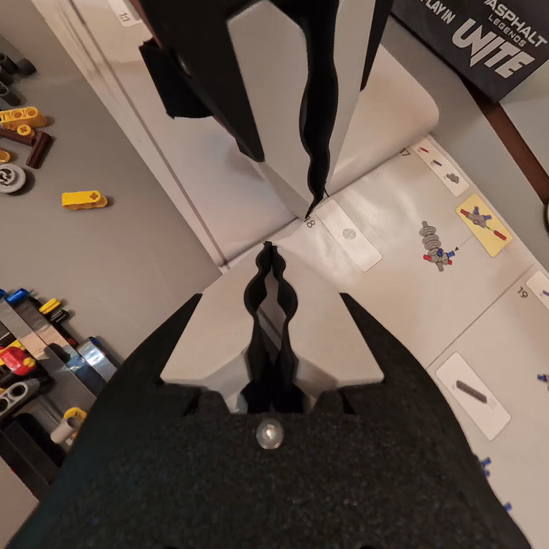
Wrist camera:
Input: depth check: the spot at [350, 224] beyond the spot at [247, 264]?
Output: yes
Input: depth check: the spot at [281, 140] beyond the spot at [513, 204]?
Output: no
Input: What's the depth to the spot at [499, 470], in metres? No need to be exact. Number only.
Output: 0.15
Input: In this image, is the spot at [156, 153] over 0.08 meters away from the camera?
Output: yes
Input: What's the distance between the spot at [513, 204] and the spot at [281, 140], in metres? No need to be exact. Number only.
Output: 0.21
